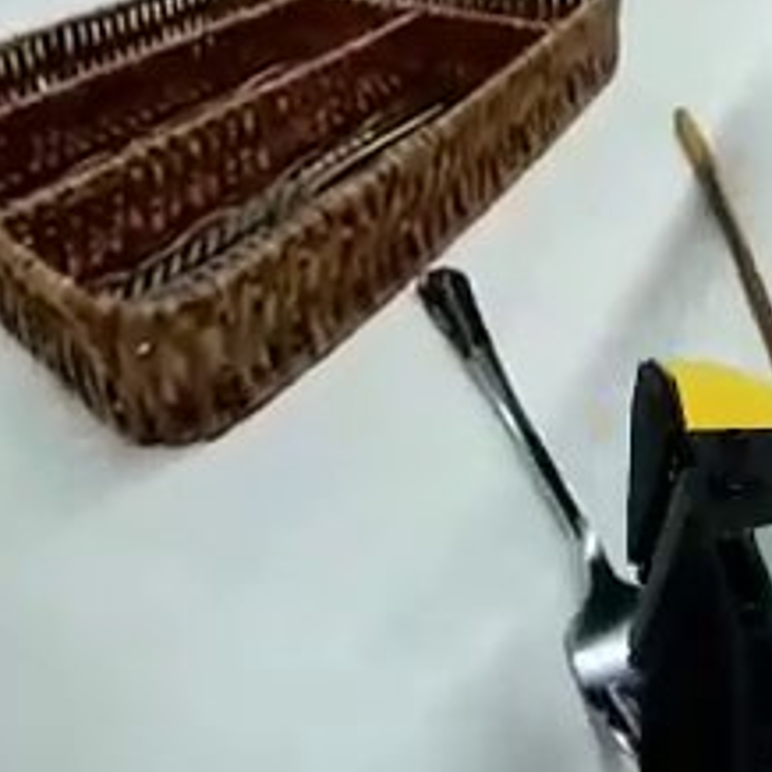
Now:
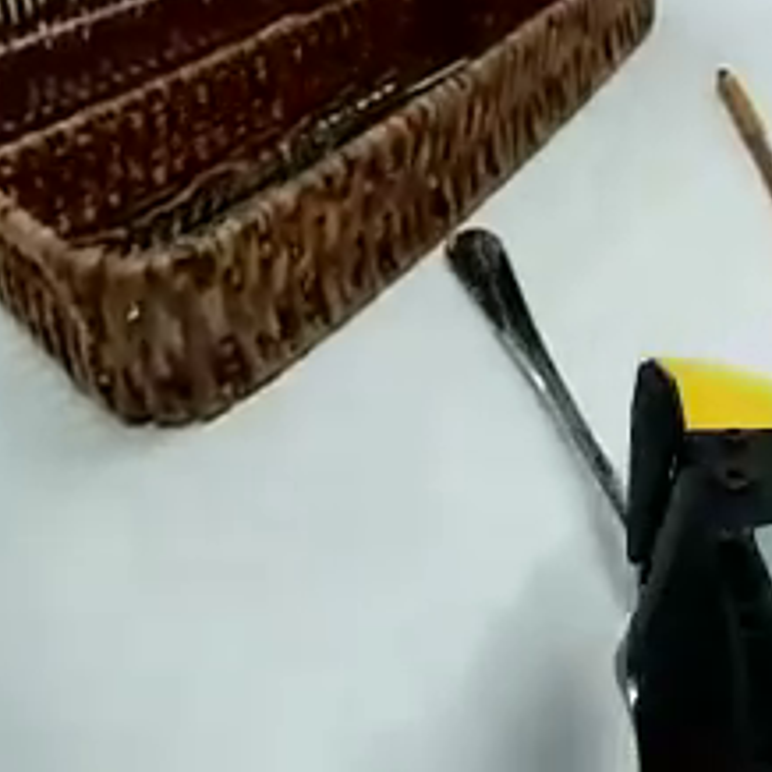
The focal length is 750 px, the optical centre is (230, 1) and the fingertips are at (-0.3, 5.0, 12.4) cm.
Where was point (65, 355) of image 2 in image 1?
[81, 387]
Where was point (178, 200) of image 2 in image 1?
[176, 244]
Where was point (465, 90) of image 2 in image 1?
[431, 144]
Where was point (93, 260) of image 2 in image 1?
[108, 305]
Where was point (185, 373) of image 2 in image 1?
[190, 400]
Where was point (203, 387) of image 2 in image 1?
[206, 412]
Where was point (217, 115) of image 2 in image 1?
[210, 165]
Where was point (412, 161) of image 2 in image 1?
[385, 210]
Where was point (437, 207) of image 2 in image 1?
[409, 249]
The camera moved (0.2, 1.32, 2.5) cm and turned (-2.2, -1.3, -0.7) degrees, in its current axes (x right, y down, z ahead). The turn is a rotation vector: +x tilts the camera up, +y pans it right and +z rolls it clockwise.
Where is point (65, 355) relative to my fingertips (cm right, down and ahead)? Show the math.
Match in image 1: (81, 387)
Lens distortion: too large to triangulate
Depth: about 17.7 cm
Right of the camera: about -4.3 cm
Down from the camera: about 9.2 cm
From the fingertips = (right, down, depth) - fingertips = (-4.3, 9.2, 17.7) - (-0.3, 5.0, 12.4) = (-4.0, 4.2, 5.3) cm
If I closed now, would that point be between the fingertips? no
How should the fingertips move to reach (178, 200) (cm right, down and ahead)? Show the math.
Match in image 1: (176, 244)
Lens distortion: too large to triangulate
Depth: about 25.1 cm
Right of the camera: about -1.8 cm
Down from the camera: about 6.8 cm
From the fingertips = (right, down, depth) - fingertips = (-1.8, 6.8, 25.1) - (-0.3, 5.0, 12.4) = (-1.5, 1.8, 12.7) cm
If I closed now, would that point be between the fingertips? no
